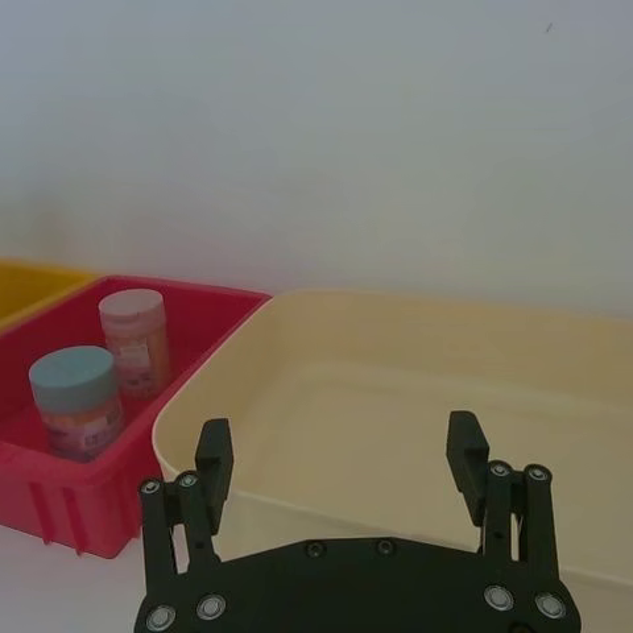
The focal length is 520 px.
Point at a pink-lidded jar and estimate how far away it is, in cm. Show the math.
Location: (133, 317)
Edge pixels: (128, 291), (146, 397)
Size in pixels = √((146 − 128)² + (397 − 291)²) = 108 px
True size ≈ 8.9 cm
Distance = focal length × true size / size in pixels = 520 × 8.9 / 108 = 42.9 cm
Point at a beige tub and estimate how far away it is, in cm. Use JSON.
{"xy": [338, 385], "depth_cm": 45.0}
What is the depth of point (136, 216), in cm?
50.0
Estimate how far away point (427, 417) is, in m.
0.417
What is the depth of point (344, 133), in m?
0.413
